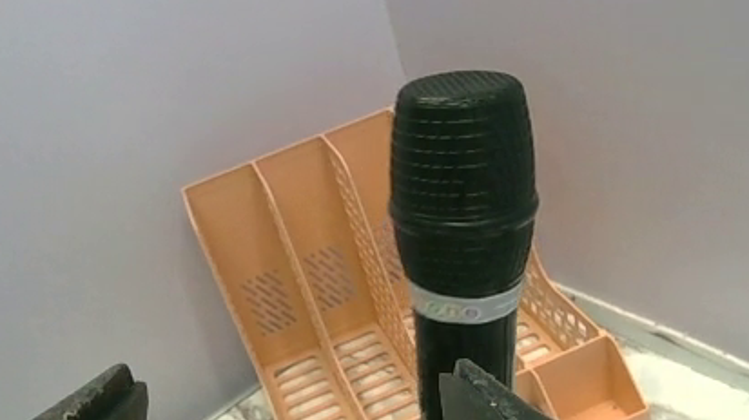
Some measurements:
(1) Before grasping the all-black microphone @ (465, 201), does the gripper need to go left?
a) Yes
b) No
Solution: b
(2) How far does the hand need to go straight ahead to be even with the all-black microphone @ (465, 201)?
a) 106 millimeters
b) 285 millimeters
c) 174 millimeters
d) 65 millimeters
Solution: d
